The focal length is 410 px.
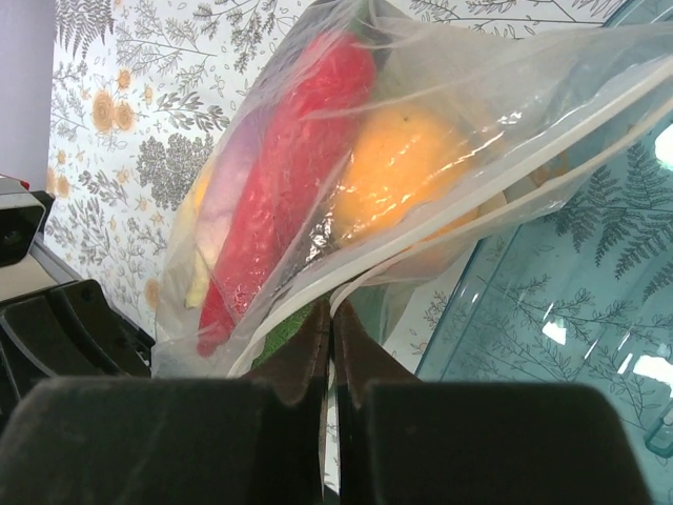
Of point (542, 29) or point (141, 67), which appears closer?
point (542, 29)

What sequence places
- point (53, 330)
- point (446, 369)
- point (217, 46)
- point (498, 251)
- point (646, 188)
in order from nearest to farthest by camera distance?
point (53, 330)
point (646, 188)
point (498, 251)
point (446, 369)
point (217, 46)

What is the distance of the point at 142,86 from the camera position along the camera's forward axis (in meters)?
0.430

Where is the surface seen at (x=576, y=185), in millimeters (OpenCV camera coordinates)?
(138, -41, 236)

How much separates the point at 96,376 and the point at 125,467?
205 millimetres

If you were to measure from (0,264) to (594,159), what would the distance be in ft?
1.064

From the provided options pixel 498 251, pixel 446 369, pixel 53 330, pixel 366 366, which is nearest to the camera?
pixel 366 366

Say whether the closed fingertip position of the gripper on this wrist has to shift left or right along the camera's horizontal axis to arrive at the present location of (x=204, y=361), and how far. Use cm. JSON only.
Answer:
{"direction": "left", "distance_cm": 5.5}

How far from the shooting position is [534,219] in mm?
256

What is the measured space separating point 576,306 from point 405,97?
6.94 inches

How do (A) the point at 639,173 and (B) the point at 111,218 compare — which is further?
(B) the point at 111,218

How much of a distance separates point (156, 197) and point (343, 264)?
375 mm

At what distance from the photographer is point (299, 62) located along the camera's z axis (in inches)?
6.74

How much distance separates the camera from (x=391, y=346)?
32.4cm

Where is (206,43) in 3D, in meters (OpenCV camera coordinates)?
(-0.119, -0.195, 0.374)

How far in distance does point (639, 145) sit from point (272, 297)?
21.5cm

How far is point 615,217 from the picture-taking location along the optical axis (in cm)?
23.3

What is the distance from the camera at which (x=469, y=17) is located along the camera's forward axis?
0.256 metres

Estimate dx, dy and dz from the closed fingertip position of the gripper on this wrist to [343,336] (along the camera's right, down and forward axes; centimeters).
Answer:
(0.3, 0.1, -4.4)

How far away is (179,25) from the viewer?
38.8 centimetres

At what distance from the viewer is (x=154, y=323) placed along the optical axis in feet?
1.602

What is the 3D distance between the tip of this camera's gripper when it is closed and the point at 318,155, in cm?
5.8

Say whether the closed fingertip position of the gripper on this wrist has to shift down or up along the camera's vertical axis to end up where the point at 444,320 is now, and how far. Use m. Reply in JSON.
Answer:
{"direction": "down", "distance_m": 0.026}

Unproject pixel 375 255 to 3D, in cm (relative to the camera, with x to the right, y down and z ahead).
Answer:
(1.3, -0.1, 13.6)

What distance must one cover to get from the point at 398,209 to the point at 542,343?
178 millimetres

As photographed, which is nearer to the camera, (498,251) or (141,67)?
(498,251)

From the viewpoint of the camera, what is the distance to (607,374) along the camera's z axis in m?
0.248
